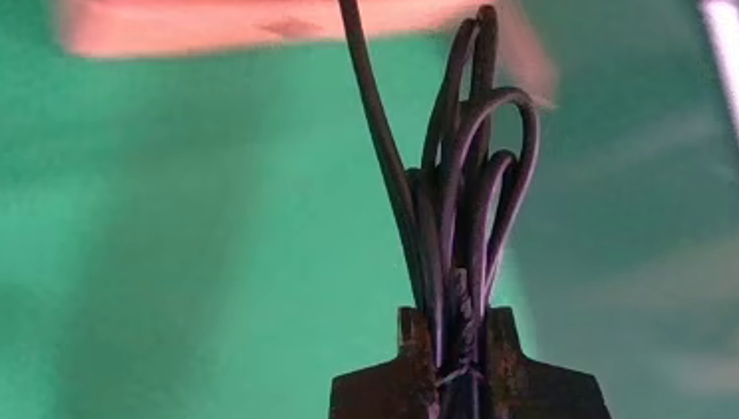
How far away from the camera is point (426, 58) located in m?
0.445

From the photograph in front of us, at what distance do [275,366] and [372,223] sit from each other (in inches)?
3.29

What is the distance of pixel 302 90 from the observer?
41.2cm

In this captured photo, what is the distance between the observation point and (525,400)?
12.2cm

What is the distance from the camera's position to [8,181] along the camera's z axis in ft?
1.129

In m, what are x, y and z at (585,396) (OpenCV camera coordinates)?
(0.031, 0.027, 0.122)

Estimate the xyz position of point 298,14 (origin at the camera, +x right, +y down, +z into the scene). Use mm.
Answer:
(-28, -77, 362)

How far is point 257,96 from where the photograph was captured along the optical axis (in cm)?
40.1

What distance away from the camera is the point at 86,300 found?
346 mm

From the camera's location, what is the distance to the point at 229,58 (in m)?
0.399

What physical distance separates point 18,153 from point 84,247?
1.71 inches

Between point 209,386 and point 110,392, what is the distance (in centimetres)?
4.0

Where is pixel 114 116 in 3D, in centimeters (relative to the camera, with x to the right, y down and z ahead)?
(-10.5, -3.7, 37.0)

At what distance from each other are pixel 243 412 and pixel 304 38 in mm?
173

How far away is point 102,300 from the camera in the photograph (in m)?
0.349

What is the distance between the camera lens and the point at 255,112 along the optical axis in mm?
399

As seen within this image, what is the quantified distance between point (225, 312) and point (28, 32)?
0.449ft

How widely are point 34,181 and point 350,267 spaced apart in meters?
0.139
